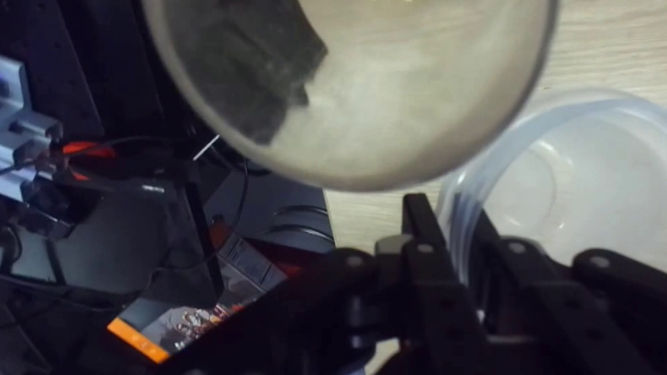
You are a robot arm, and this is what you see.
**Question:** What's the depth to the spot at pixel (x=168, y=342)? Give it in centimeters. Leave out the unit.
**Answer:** 87.4

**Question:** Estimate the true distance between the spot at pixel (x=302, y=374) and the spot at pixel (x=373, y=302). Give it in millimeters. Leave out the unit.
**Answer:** 26

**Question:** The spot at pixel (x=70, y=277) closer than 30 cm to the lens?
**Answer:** no

